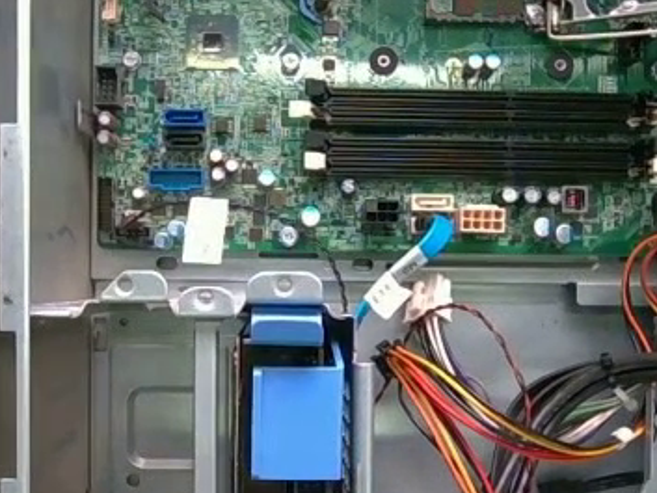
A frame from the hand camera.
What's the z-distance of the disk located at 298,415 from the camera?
Roughly 0.166 m.
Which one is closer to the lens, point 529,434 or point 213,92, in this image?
Point 529,434 is the nearer one.
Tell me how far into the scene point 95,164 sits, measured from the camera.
Somewhere near 0.304 m.
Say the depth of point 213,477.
It's roughly 0.166 m from the lens.
